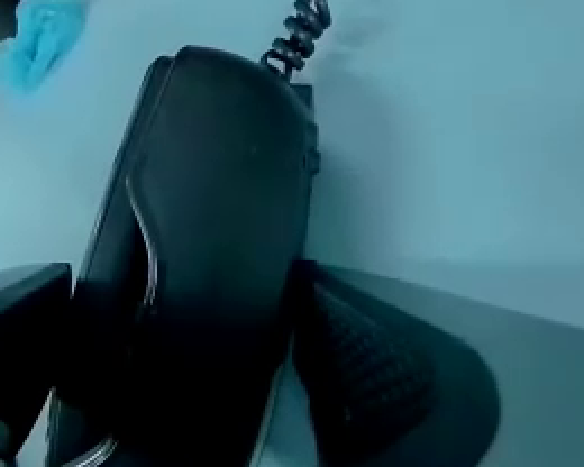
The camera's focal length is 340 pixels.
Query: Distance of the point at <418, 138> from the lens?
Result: It's 0.121 meters away.
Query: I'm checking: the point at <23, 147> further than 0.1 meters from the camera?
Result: yes
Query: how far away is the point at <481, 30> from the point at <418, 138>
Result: They're about 0.050 meters apart.
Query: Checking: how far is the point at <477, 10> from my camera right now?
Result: I'd estimate 0.116 meters.
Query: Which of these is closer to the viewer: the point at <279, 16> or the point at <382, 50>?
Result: The point at <382, 50>.
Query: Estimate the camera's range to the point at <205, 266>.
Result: About 0.102 meters.
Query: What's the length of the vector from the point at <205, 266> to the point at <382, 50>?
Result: Estimated: 0.110 meters.
